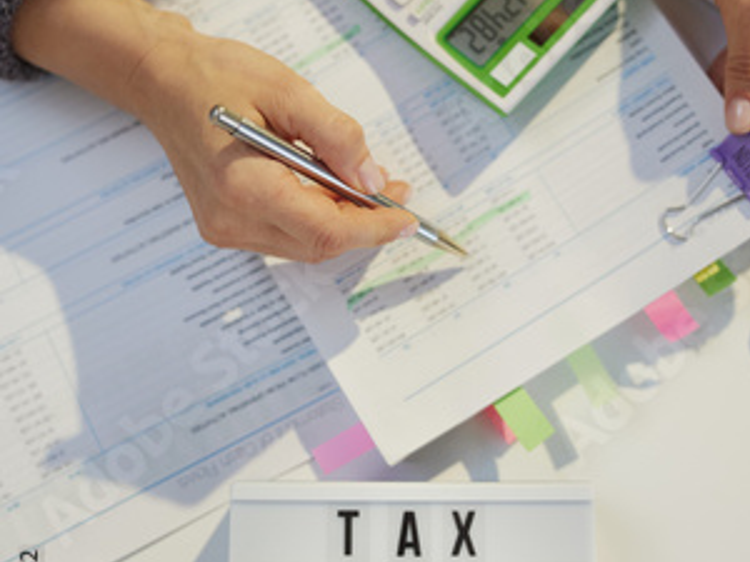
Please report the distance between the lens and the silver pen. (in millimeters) 581 mm
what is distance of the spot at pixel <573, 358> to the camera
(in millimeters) 606 mm
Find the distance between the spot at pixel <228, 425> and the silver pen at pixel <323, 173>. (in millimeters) 124 mm
